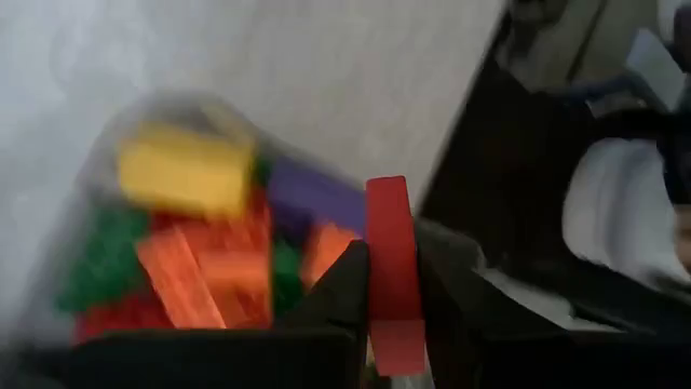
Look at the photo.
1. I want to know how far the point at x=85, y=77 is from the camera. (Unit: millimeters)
189 millimeters
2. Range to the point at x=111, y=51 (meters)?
0.193 meters
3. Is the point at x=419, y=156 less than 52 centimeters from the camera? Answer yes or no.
yes
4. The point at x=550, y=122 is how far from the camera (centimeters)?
72.5 centimeters
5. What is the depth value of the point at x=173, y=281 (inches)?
7.1 inches
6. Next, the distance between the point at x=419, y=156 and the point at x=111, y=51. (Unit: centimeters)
25.7 centimeters
